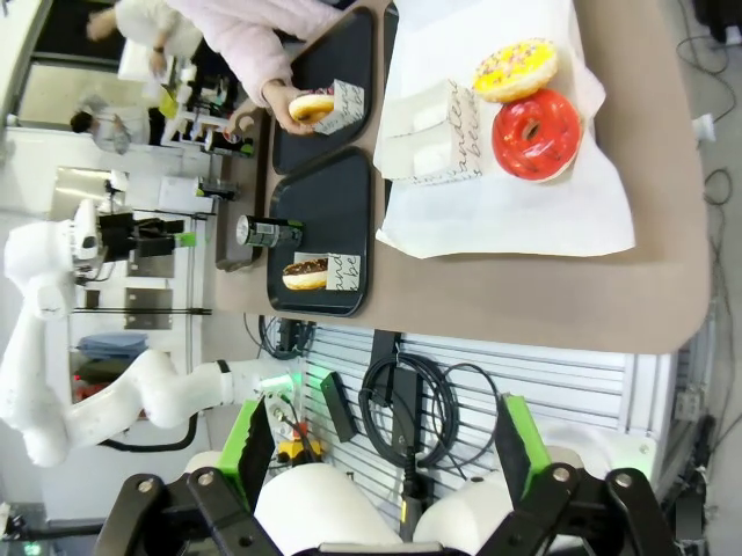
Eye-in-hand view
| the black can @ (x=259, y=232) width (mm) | 53 |
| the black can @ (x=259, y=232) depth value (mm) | 693 |
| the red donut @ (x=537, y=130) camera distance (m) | 0.357 |
